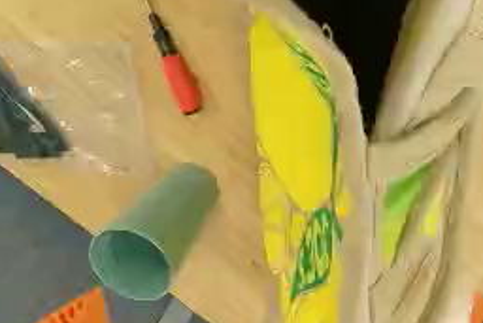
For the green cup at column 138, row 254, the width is 7.4 cm.
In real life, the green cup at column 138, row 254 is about 17.0 cm long.
